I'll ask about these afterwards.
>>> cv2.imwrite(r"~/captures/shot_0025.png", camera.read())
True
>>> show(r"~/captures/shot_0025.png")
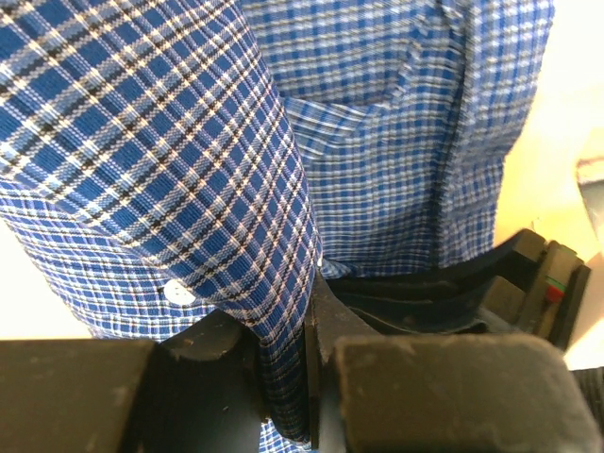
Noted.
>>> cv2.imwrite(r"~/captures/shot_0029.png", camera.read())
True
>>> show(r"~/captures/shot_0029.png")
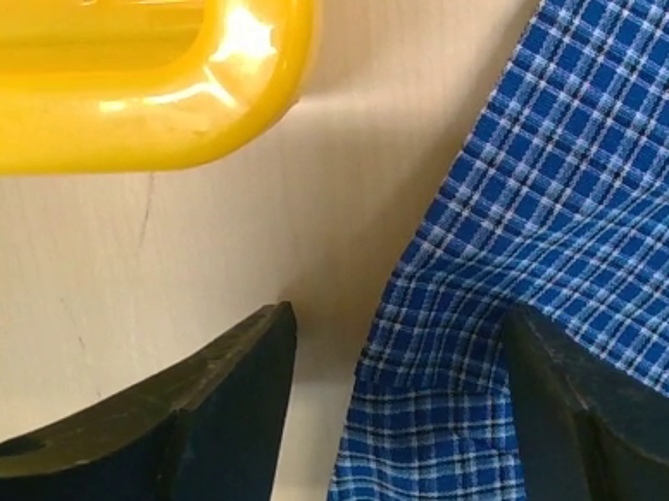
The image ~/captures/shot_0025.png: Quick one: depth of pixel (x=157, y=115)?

Maybe 7.1cm.

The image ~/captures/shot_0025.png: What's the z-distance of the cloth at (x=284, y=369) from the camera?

9.6cm or so.

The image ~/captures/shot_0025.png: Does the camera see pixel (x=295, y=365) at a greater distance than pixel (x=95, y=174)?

yes

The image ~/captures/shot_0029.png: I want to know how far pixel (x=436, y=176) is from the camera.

Close to 13.9cm.

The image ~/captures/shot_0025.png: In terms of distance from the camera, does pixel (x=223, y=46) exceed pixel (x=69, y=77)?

yes

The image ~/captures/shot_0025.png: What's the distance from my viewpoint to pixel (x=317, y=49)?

About 12.5cm from the camera.

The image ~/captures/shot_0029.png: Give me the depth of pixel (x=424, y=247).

14.2cm or so.

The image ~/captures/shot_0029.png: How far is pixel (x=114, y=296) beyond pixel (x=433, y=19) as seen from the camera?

My estimate is 2.7cm.

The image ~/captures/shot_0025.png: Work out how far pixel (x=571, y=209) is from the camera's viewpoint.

Roughly 20.6cm from the viewpoint.

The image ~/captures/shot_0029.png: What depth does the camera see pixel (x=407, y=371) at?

Maybe 15.1cm.

